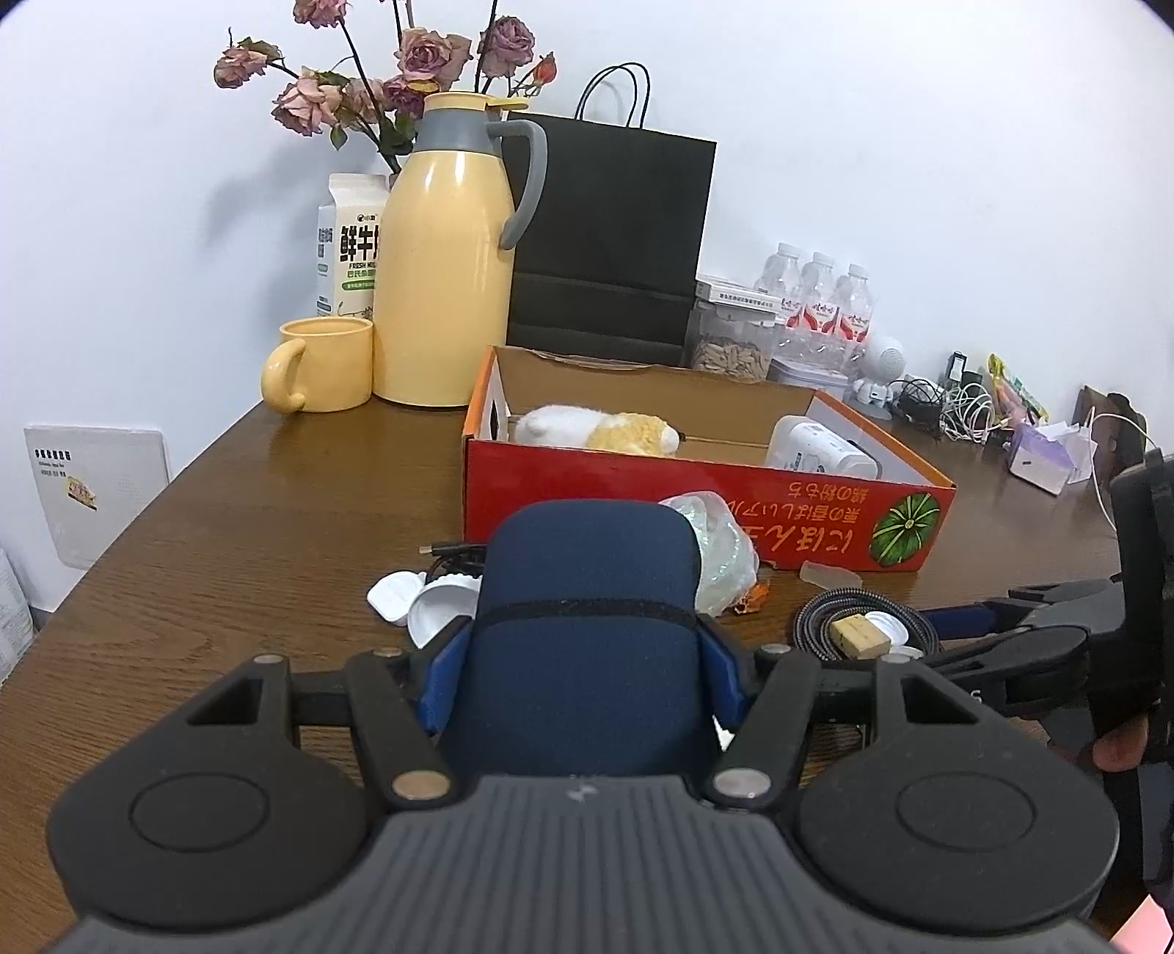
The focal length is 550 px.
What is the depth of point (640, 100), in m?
0.615
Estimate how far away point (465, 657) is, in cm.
12.3
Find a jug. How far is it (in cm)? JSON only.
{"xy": [450, 223], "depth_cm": 44.3}
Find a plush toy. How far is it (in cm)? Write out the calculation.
Pixel: (556, 425)
Opposite edges: (517, 422), (679, 437)
Size in pixels = sqrt((679 - 517)^2 + (437 - 422)^2) = 163 px
Real size: about 11.6 cm
Depth = focal length * real size / size in pixels = 550 * 11.6 / 163 = 39.1 cm
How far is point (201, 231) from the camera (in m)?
0.610
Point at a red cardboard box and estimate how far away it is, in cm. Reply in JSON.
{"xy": [841, 521], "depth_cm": 31.8}
